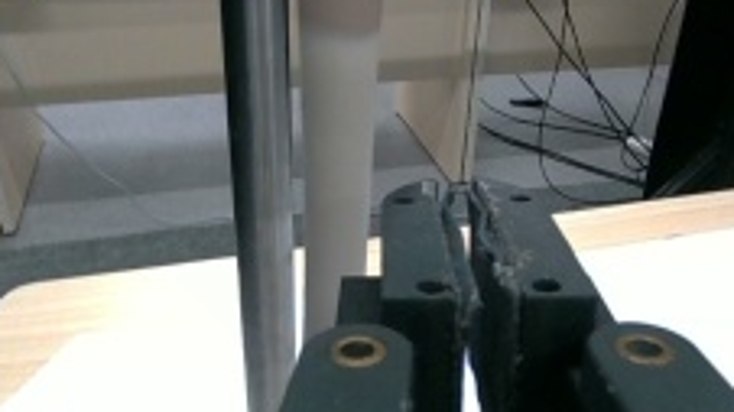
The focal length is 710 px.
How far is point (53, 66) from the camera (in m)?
1.65
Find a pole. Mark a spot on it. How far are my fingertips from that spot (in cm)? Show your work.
Where the fingertips would meet: pixel (458, 235), depth ≈ 11.4 cm
Pole: pixel (254, 124), depth ≈ 19.8 cm
Forward = object depth - fingertip depth = 19.8 - 11.4 = 8.4 cm
Right of the fingertips ≈ -5.0 cm
Down from the fingertips ≈ -2.5 cm
Total distance = √(forward² + right² + down²) = √(8.4² + (-5.0)² + (-2.5)²) = 10.1 cm
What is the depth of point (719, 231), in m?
0.60
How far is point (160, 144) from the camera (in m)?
2.35
